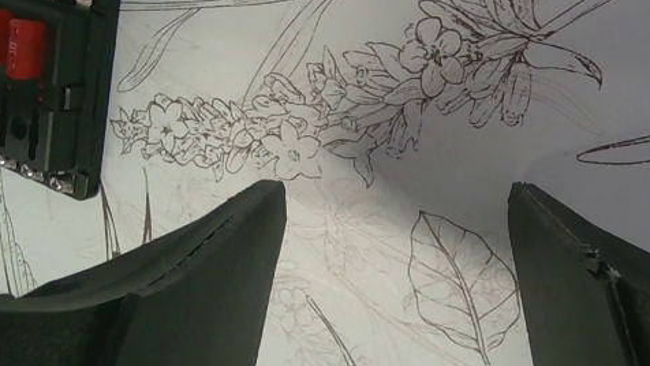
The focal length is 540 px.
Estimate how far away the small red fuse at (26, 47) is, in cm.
17.7
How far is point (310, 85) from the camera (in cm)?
17.0
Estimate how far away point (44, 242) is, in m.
0.220
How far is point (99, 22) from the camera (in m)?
0.185
